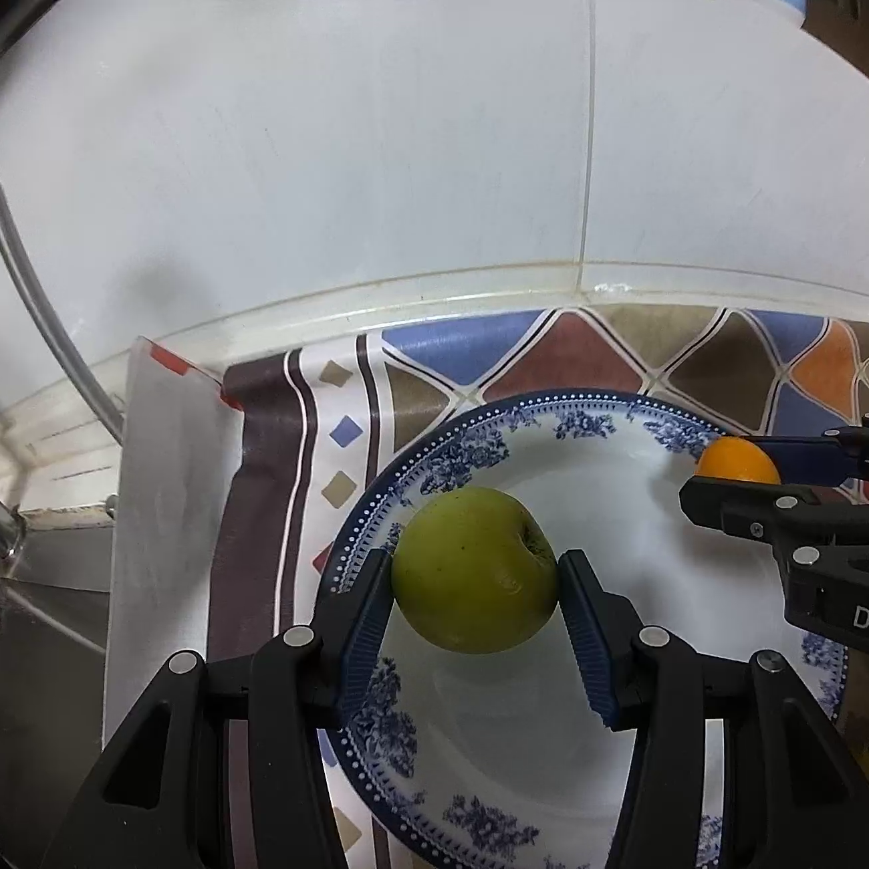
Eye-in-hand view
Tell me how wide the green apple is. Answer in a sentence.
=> From the image, the width of the green apple is estimated at 44 mm.
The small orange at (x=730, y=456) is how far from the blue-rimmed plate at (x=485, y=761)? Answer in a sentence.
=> As the crow flies, the blue-rimmed plate at (x=485, y=761) to the small orange at (x=730, y=456) is 136 mm.
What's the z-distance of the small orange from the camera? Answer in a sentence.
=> The camera is separated from the small orange by 131 mm.
